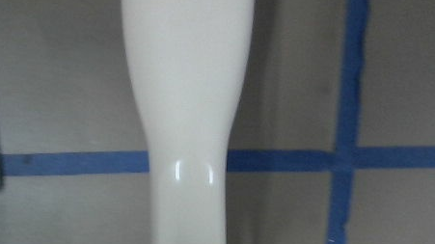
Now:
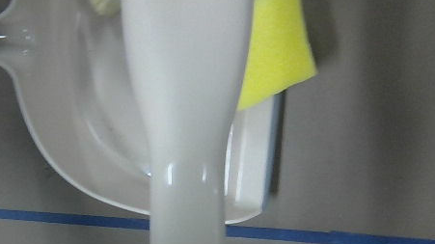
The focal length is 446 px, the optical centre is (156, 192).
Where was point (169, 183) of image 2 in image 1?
moved
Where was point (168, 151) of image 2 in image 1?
moved
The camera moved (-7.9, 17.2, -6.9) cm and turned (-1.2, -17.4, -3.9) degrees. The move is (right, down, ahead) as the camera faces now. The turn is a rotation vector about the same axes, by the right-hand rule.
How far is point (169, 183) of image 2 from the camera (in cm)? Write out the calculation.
In image 1: it moved, so can't triangulate
Depth by eye ≈ 13.2 cm
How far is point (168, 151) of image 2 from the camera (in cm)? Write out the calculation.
In image 1: it moved, so can't triangulate
Depth by eye ≈ 13.1 cm
